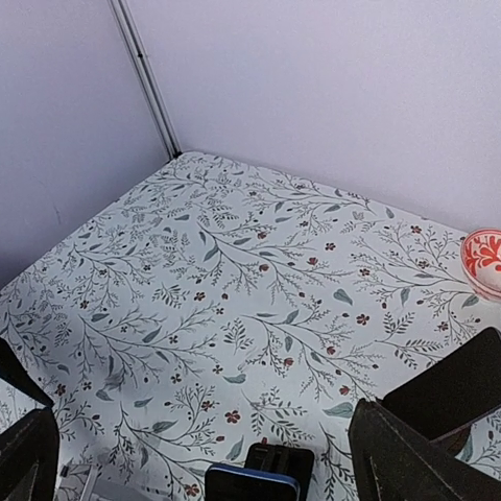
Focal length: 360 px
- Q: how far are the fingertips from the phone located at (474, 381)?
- 0.268 metres
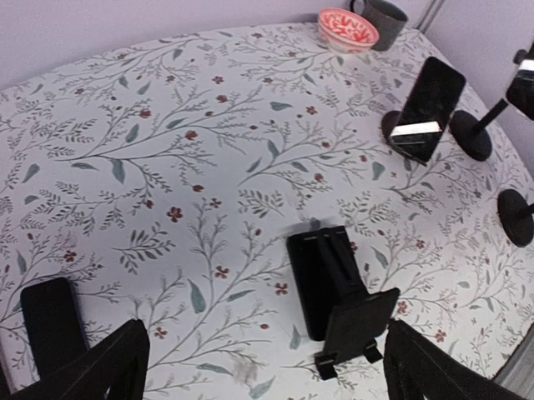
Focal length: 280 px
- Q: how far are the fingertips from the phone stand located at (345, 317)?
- 0.138 metres
